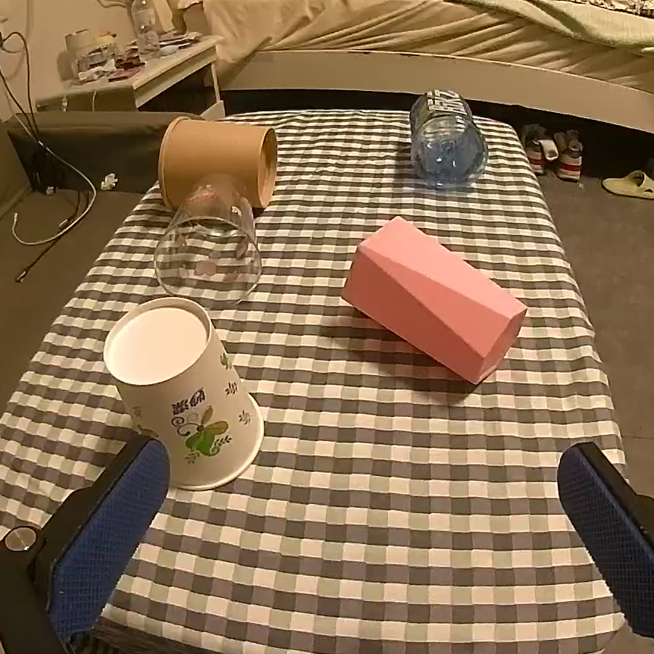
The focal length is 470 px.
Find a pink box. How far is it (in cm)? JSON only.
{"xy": [430, 298], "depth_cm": 25.1}
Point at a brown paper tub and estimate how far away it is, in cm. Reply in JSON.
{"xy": [219, 170], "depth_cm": 35.6}
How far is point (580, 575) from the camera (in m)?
0.182
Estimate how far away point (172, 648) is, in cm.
16.5
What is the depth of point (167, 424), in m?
0.188
